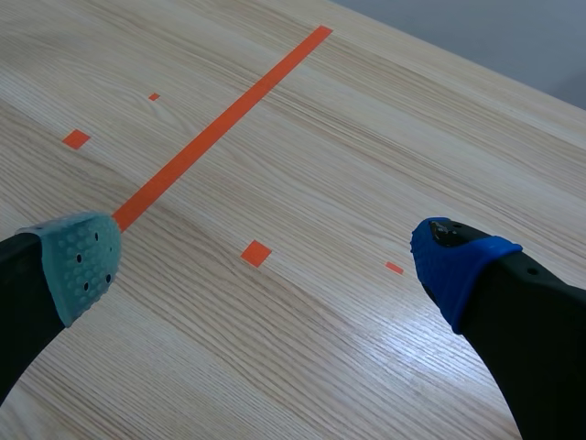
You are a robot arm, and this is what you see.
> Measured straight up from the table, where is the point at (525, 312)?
about 21.7 cm
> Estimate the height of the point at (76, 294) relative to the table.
about 18.8 cm
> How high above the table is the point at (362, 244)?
about 0.0 cm
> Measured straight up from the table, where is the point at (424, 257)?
about 19.5 cm
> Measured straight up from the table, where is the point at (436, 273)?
about 19.7 cm
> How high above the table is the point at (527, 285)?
about 22.0 cm
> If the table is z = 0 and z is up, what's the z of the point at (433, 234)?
about 20.1 cm
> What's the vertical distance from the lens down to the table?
about 28.3 cm
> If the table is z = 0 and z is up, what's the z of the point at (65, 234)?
about 20.1 cm
